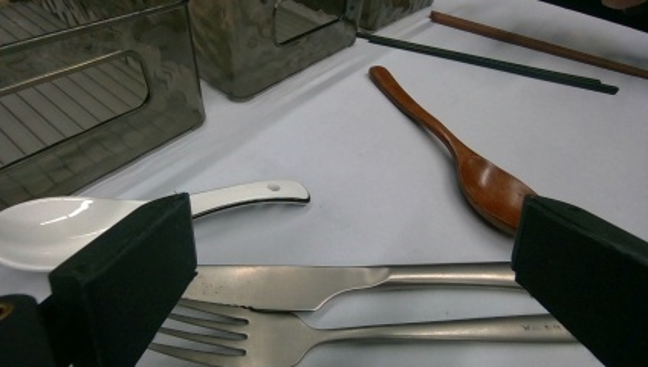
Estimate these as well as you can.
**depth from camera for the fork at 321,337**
135mm

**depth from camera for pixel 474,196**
186mm

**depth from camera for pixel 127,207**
157mm

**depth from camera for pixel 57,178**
157mm

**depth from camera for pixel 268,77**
242mm

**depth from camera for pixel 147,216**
74mm

